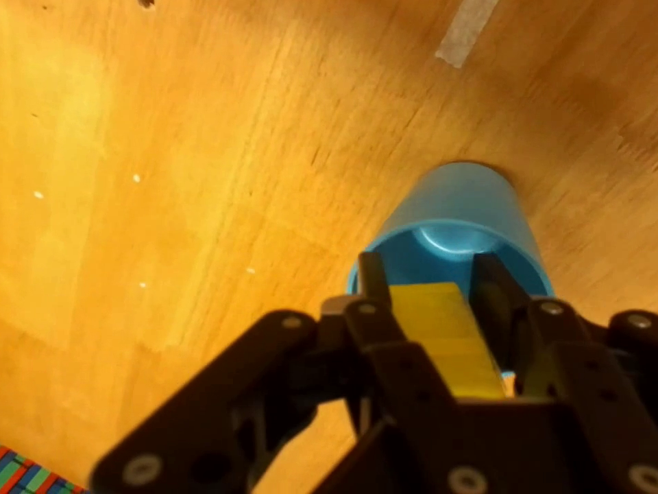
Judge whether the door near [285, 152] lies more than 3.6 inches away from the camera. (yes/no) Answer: not in frame
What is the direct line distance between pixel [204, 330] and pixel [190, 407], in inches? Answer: 11.0 inches
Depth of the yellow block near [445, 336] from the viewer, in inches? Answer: 5.6 inches
